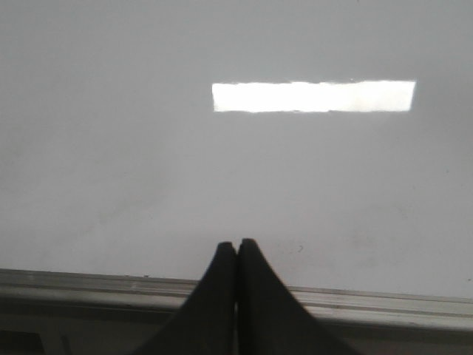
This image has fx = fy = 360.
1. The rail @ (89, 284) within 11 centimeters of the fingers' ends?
No.
